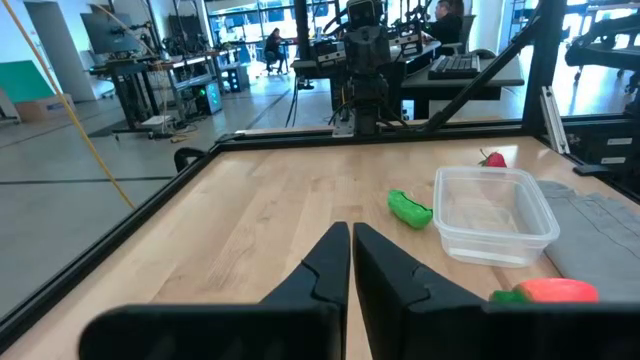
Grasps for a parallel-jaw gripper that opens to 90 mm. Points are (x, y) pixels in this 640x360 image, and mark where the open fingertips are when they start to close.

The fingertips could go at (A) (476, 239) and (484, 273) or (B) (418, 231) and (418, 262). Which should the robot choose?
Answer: A

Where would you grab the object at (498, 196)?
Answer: [[512, 227], [564, 230]]

